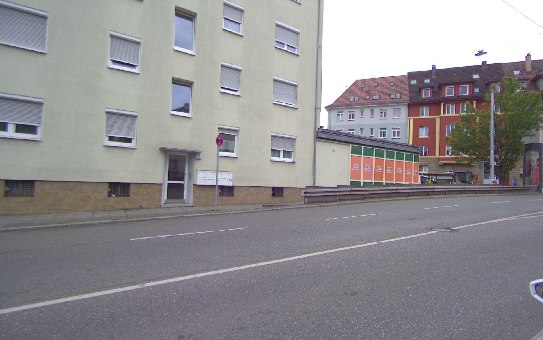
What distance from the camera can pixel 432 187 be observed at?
63.6ft

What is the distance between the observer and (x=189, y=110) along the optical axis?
12.5 m

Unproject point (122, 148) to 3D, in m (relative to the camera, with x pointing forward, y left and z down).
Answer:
(10.93, 5.92, -0.90)

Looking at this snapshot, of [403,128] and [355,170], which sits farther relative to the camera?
[403,128]

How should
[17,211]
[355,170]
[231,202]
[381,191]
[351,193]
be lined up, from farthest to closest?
1. [355,170]
2. [381,191]
3. [351,193]
4. [231,202]
5. [17,211]

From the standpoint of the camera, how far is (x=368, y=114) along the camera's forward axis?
168ft

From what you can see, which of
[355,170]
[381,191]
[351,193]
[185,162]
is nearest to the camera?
[185,162]

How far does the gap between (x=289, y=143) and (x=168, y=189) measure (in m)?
6.78

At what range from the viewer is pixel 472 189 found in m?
22.4

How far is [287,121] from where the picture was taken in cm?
1522

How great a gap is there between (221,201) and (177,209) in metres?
2.78

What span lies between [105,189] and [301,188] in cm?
825

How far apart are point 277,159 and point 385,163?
9.24m

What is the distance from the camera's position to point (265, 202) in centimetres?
1410

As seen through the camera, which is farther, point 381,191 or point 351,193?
point 381,191

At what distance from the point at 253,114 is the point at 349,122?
137ft

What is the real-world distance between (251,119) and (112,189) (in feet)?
22.6

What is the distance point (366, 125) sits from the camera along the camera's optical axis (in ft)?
168

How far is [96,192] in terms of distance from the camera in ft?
34.4

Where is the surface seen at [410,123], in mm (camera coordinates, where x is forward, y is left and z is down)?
(48641, -23941, -8091)

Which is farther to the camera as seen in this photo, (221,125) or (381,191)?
(381,191)

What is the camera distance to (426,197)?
1699cm

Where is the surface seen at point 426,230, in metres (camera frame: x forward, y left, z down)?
(7.23, -3.97, 1.45)
